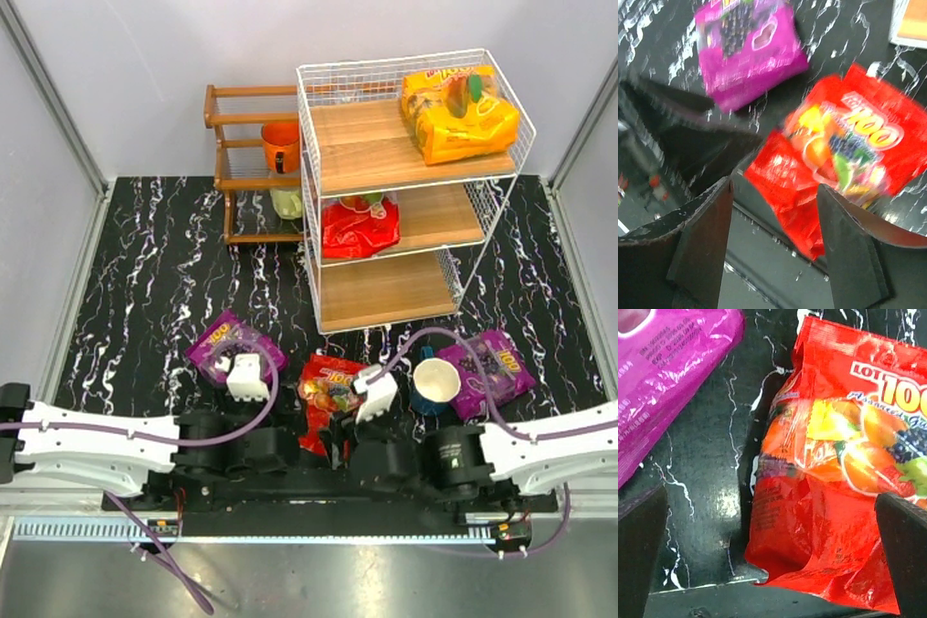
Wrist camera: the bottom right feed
Q1. How far forward is the loose red bag located at [863, 479], measured from the fingertips along where the gripper points (inches)?
A1. ~2 in

Q2. Tell me the sideways distance I'd have to cover to line up with the loose red bag located at [863, 479]. Answer in inches.
A2. right: 2 in

